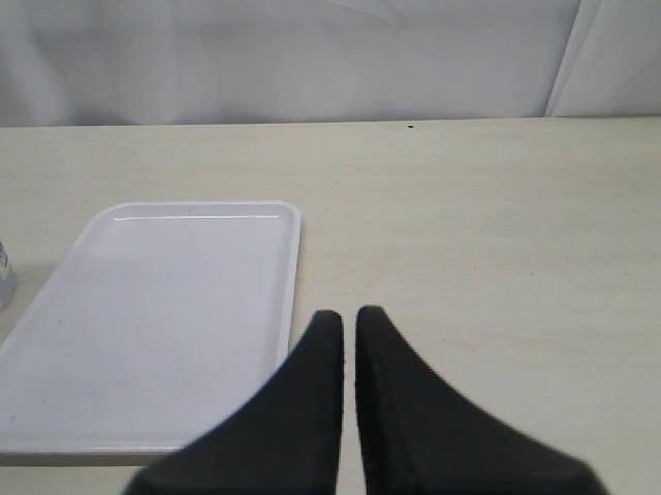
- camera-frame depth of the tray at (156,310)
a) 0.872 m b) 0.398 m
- b
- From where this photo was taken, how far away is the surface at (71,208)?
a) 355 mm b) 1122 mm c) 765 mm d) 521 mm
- d
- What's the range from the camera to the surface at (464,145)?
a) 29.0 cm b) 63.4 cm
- b
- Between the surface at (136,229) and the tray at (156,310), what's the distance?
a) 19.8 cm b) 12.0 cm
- b
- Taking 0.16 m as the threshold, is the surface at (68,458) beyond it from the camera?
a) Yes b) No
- a
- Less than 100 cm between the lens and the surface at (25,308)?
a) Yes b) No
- a
